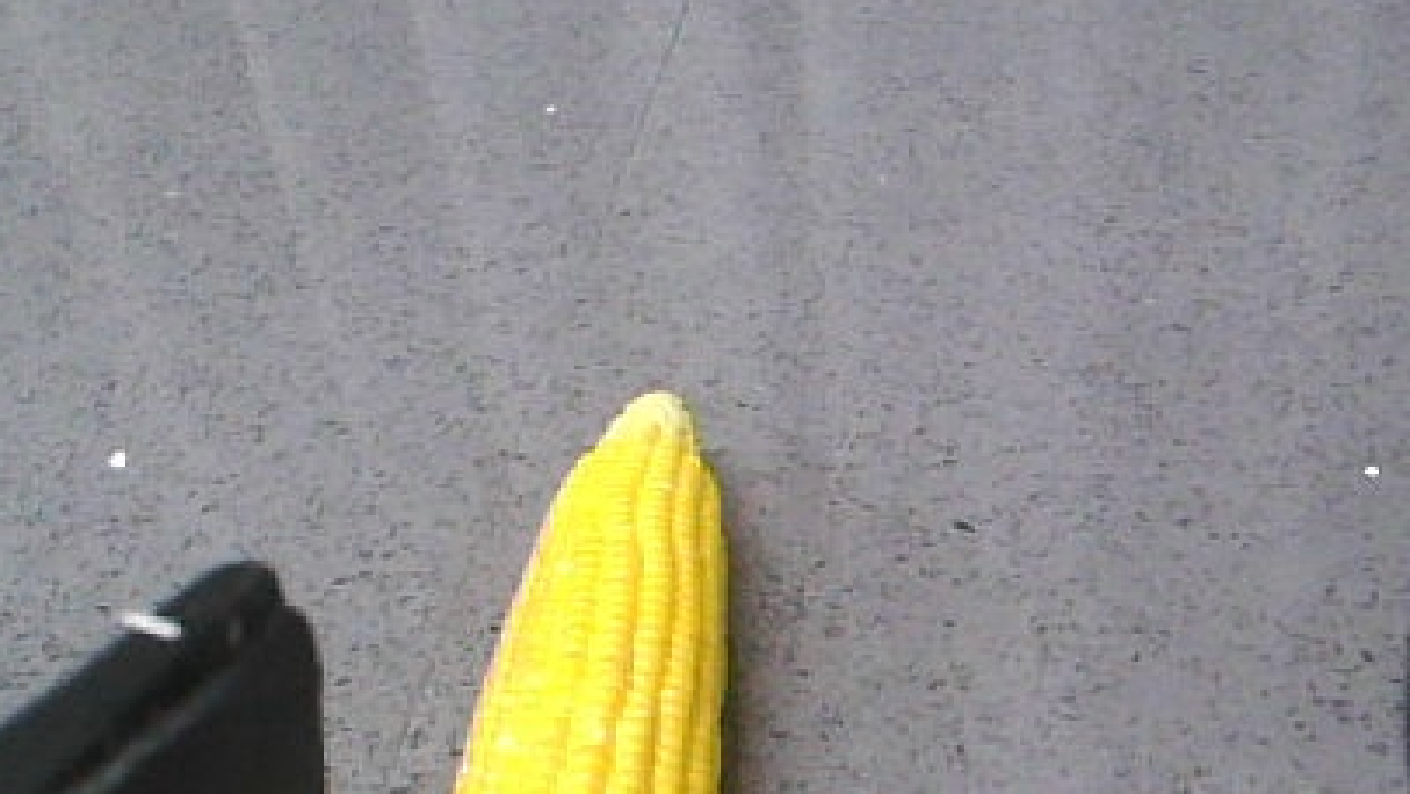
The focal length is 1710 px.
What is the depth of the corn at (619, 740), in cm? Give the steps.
Physical size: about 4.9 cm
Endpoints: (471, 729), (721, 748)
Size in pixels = sqrt((721 - 471)^2 + (748 - 729)^2) = 251 px
Depth = focal length * physical size / size in pixels = 1710 * 4.9 / 251 = 33.4 cm
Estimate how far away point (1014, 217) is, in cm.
56.1
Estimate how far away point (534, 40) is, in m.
0.693
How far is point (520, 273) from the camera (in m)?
0.546
